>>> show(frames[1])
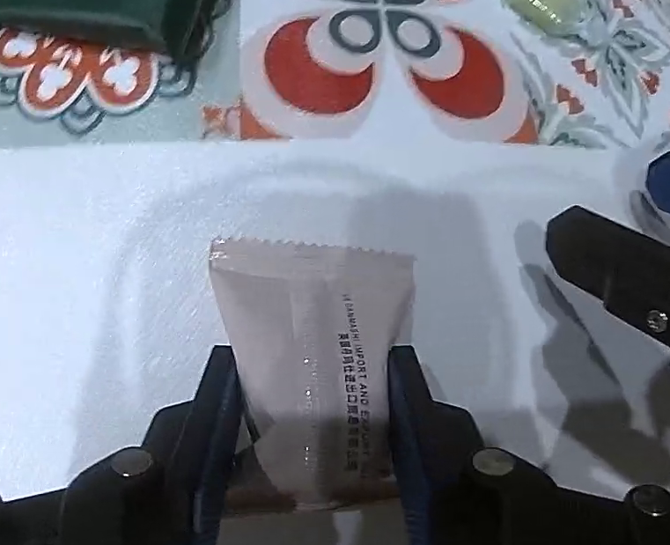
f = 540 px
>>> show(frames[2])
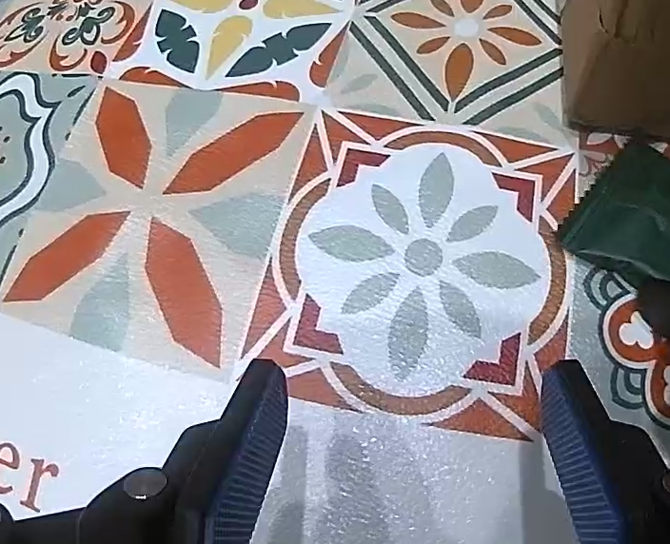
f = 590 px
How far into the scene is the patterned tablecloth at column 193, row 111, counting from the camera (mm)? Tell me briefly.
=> 201mm.
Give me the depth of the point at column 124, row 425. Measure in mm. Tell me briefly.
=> 157mm, roughly.
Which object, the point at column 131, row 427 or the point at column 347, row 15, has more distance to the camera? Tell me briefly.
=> The point at column 347, row 15, I'd say.
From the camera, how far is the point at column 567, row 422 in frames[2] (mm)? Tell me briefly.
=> 102mm from the camera.
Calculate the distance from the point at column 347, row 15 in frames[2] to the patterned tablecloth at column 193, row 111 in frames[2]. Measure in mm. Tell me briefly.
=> Roughly 72mm in a straight line.
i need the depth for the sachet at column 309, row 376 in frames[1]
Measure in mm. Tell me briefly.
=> Roughly 112mm from the viewpoint.
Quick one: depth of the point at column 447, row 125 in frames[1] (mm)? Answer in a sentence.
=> I'd say 154mm.
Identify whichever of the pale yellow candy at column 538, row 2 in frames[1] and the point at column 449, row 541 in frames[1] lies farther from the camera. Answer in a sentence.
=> The more distant is the pale yellow candy at column 538, row 2 in frames[1].
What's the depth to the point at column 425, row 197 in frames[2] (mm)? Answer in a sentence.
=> That's 178mm.
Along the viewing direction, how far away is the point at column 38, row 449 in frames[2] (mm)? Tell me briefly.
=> Depth: 156mm.
